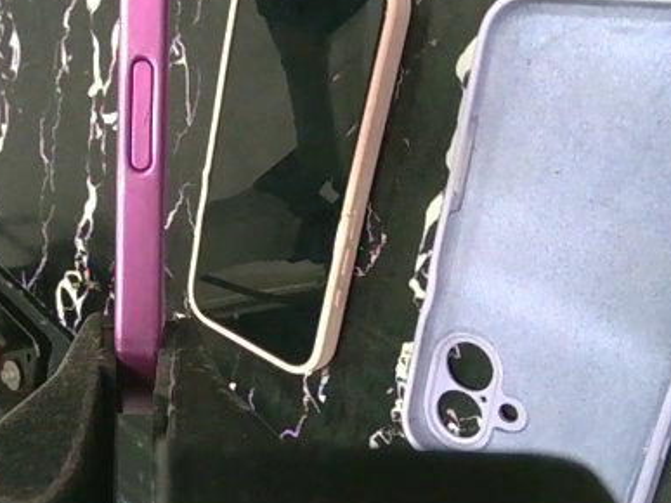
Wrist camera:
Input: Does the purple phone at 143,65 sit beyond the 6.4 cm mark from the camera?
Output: Yep.
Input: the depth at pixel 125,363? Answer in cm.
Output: 11.4 cm.
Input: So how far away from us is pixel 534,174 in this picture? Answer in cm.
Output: 23.8 cm.
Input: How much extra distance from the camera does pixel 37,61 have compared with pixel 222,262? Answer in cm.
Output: 9.1 cm.
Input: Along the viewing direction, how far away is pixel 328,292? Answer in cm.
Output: 28.2 cm.
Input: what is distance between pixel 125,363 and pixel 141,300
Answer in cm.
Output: 1.0 cm.
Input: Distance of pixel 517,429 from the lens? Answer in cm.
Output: 25.1 cm.
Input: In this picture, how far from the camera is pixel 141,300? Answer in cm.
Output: 11.7 cm.
